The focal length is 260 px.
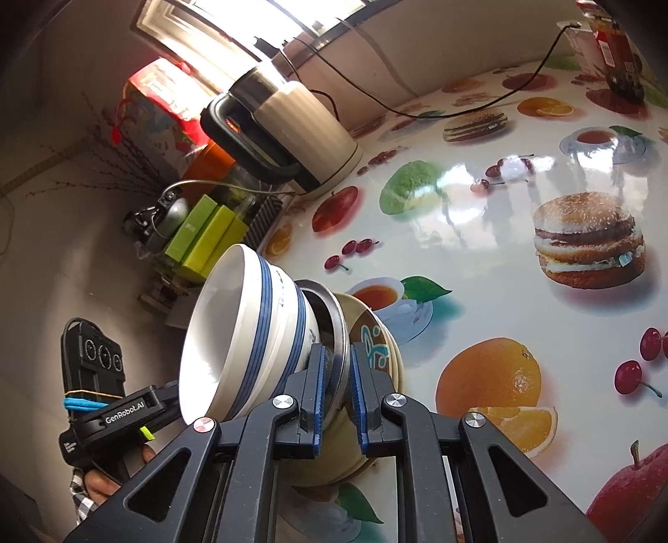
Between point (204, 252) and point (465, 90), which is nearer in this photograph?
point (465, 90)

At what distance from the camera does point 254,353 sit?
0.099 meters

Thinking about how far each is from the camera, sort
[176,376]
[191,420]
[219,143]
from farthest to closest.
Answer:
[176,376] → [219,143] → [191,420]

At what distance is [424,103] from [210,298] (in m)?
0.464

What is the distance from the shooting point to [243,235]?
50.8cm

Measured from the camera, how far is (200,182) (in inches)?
18.98

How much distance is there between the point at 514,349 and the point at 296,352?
0.122 m

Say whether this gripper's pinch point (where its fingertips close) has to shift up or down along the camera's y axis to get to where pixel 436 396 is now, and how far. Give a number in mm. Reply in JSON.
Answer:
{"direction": "down", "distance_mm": 32}

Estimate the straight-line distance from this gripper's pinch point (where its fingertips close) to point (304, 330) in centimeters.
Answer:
2.1

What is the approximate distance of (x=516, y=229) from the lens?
0.151m

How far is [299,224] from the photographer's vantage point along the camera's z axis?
1.300 ft

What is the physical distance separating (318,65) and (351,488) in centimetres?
65.3

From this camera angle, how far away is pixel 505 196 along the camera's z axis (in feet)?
0.554

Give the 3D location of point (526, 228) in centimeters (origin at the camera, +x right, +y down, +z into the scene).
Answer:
(14.0, -4.0, 14.5)

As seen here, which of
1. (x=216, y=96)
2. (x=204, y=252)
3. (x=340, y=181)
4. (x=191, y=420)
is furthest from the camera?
(x=216, y=96)

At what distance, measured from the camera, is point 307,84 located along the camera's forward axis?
0.439 metres

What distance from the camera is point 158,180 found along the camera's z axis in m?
0.681

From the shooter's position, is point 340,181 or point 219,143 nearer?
point 219,143

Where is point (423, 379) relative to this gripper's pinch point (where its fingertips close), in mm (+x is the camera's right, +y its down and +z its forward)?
(56, 24, 20)

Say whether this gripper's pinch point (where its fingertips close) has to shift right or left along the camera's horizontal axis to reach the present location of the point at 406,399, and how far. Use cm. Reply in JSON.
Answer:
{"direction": "right", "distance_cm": 2.4}

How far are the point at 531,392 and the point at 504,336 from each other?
39mm

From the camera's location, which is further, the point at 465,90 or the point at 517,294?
the point at 465,90

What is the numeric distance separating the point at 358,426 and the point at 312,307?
3.73 inches

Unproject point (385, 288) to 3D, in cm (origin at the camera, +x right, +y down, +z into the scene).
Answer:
(4.3, 0.4, 21.2)

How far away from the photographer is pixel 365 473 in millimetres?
135

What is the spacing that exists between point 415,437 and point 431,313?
0.120m

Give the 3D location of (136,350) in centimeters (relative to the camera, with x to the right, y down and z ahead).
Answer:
(-80.1, 27.1, 79.2)
